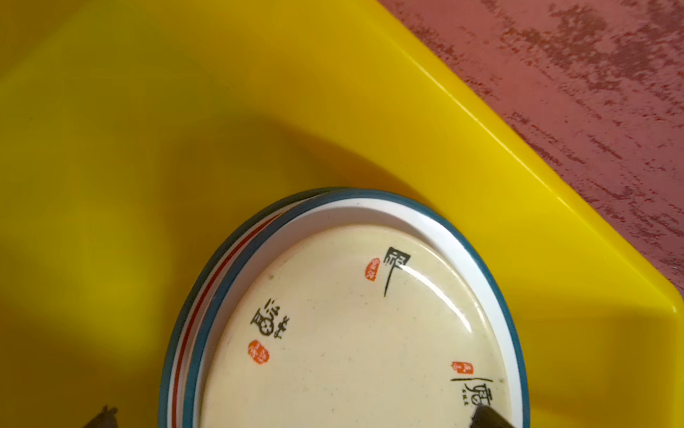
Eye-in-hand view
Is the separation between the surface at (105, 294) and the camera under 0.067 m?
no
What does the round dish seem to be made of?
Glazed ceramic
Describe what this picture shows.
A close view from above shows round cream dishware with a teal rim and black and red writing, sitting in a bright yellow tray on a worn pinkish surface.
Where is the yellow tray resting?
It is on a worn, pinkish surface.
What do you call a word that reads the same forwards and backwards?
It is called a palindrome.
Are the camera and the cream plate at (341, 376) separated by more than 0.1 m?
yes
